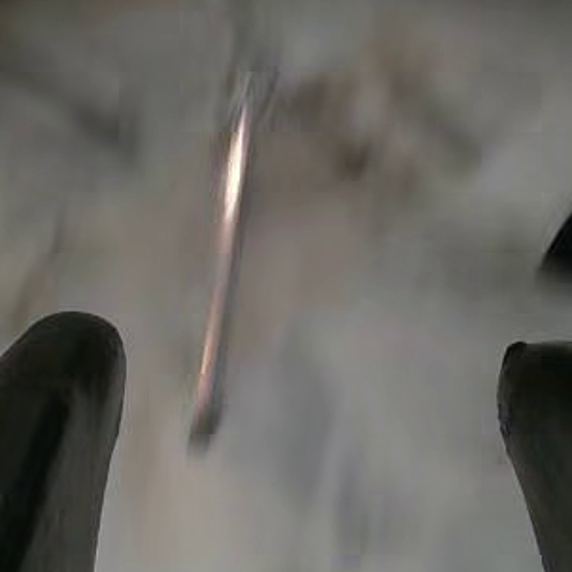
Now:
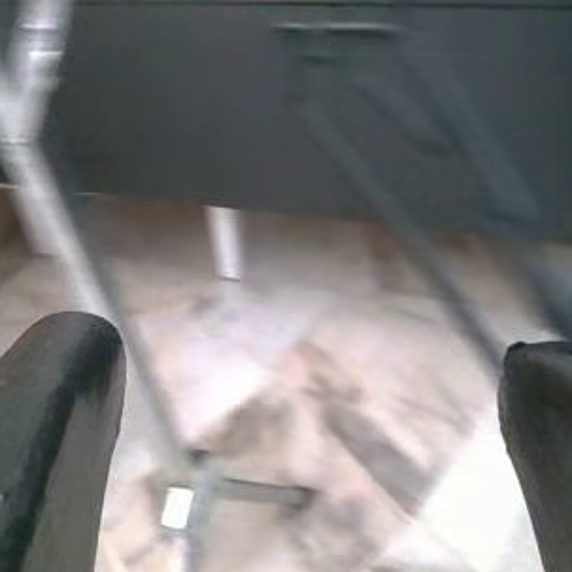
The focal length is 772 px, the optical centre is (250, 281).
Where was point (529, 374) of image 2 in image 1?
on the gripper
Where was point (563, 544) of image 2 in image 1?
on the gripper
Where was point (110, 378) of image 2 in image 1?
on the gripper
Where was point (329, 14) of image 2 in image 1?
out of view
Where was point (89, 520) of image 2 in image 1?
on the gripper
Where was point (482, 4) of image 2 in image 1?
out of view
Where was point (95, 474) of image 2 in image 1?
on the gripper
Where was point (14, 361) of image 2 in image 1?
on the gripper
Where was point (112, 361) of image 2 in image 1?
on the gripper
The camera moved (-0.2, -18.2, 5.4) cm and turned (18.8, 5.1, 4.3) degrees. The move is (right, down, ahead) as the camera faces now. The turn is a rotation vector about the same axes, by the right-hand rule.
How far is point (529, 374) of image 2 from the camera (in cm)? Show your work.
Match in image 1: it moves with the camera, so can't triangulate
Depth ~ 9.5 cm
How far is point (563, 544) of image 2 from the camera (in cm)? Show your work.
Match in image 1: it moves with the camera, so can't triangulate
Depth ~ 8.5 cm
